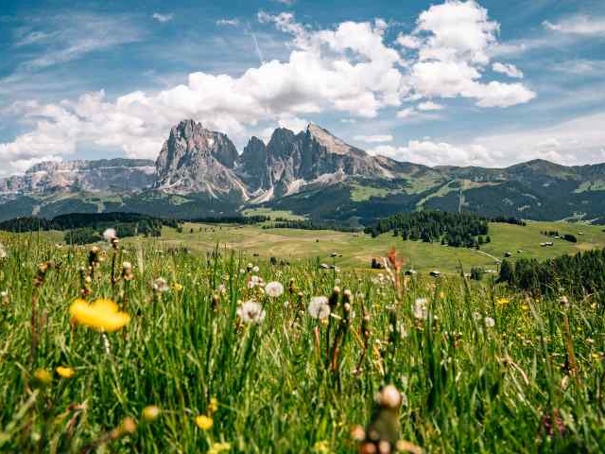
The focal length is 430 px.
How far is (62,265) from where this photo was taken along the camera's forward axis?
276 inches

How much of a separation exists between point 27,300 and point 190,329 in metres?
2.22

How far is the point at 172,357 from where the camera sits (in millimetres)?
3005

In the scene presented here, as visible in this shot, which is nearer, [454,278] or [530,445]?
[530,445]

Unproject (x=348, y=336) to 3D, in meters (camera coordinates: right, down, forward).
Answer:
(0.49, 1.19, 4.64)

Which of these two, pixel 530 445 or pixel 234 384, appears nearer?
pixel 530 445

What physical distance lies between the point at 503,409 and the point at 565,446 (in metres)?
0.97

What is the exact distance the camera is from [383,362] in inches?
146

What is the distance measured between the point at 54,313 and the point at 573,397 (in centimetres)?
441

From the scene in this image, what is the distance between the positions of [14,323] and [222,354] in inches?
83.0

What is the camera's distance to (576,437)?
2.21 m

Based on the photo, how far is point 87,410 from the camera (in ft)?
9.03

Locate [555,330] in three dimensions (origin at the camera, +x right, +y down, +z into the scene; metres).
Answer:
(3.63, 1.49, 6.23)

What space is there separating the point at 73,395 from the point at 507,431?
2884 mm

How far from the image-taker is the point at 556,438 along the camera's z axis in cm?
241

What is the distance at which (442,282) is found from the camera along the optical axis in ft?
26.1

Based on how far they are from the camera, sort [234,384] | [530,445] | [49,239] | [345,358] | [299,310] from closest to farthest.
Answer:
1. [530,445]
2. [234,384]
3. [345,358]
4. [299,310]
5. [49,239]

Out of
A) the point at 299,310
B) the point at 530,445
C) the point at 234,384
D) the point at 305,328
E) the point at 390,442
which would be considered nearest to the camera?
the point at 390,442

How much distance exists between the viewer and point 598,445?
244 centimetres

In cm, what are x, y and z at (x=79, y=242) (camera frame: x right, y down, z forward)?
(-677, 48, 1279)

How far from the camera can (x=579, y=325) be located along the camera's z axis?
6879mm

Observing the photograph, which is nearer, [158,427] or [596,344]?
[158,427]

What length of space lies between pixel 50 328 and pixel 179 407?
1424 millimetres
